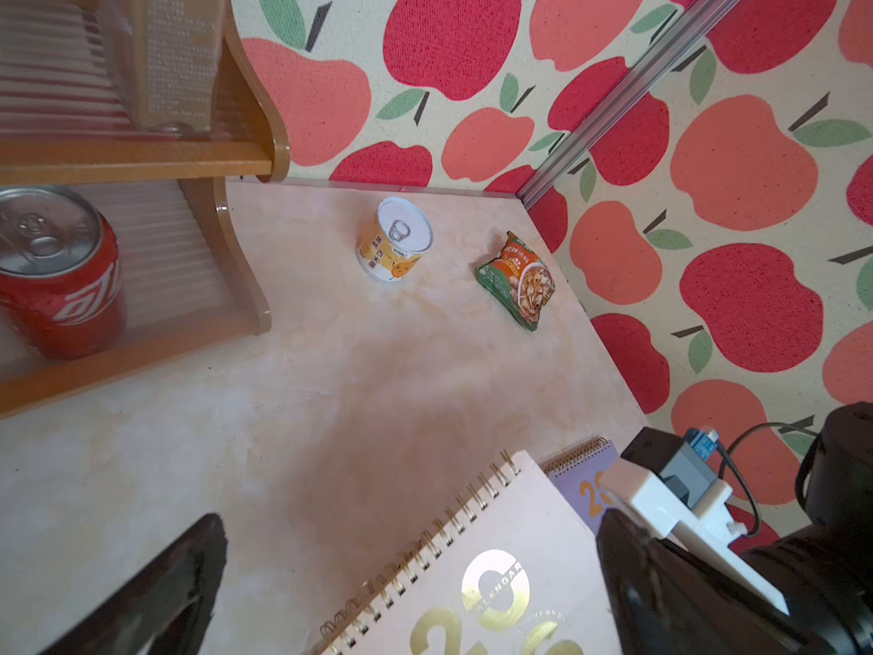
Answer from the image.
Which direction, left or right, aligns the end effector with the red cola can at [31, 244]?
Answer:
For the red cola can at [31, 244], it's left.
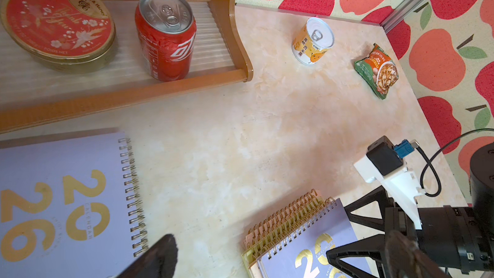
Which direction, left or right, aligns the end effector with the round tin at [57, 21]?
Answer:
For the round tin at [57, 21], it's left.
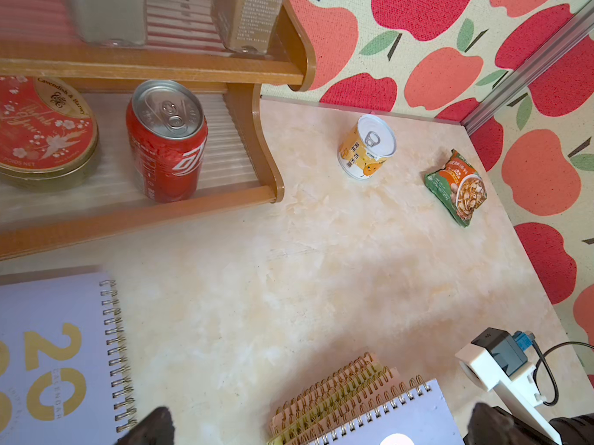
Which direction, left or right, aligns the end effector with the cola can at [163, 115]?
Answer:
For the cola can at [163, 115], it's left.
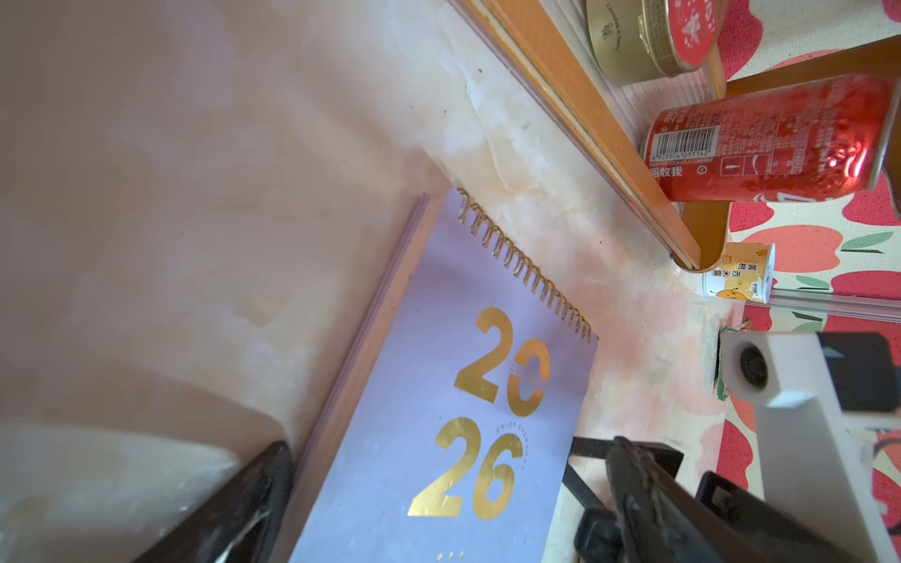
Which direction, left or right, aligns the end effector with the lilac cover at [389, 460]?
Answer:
For the lilac cover at [389, 460], it's left.
